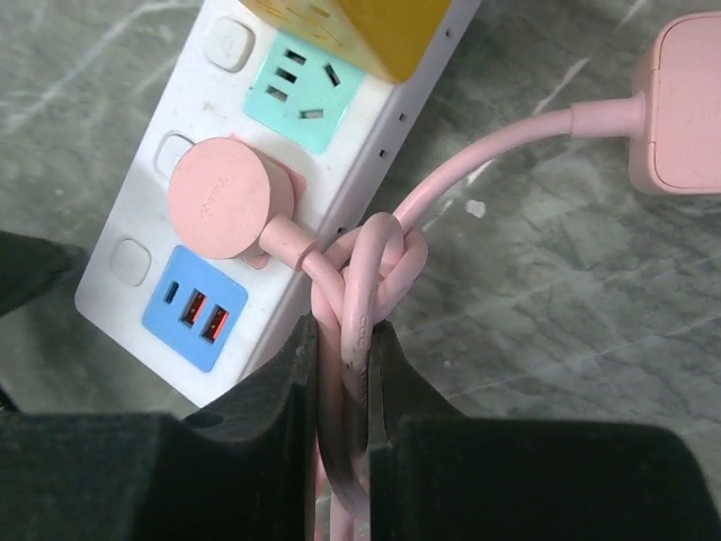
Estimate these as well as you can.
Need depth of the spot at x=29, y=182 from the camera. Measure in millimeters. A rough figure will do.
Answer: 256
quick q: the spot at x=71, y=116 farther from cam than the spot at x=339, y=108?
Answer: Yep.
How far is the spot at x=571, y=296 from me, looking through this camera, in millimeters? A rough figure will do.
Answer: 172
